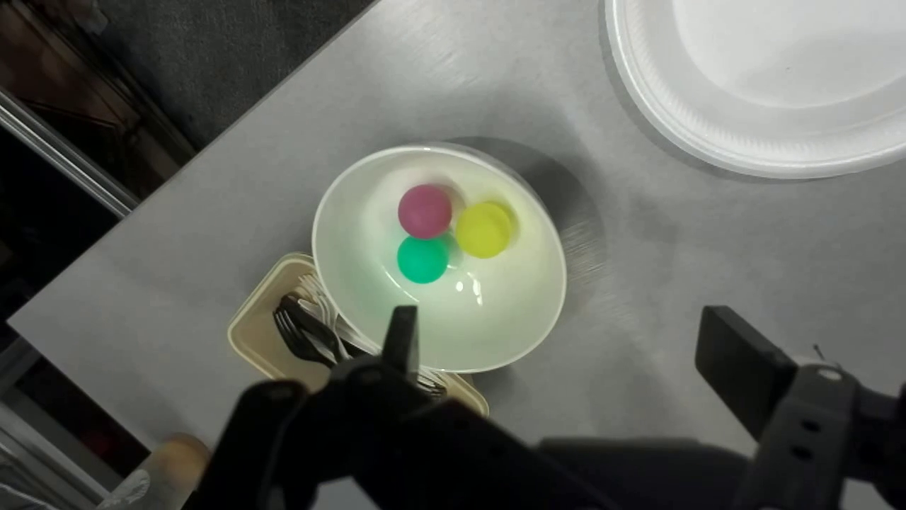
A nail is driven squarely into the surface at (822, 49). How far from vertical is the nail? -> About 1 deg.
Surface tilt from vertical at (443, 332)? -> About 25 deg.
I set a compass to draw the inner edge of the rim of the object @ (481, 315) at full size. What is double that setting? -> About 16.8 cm.
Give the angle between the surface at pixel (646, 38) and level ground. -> About 34 deg.
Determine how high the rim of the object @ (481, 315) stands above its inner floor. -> About 6.3 cm.
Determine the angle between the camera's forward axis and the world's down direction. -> About 33 deg.
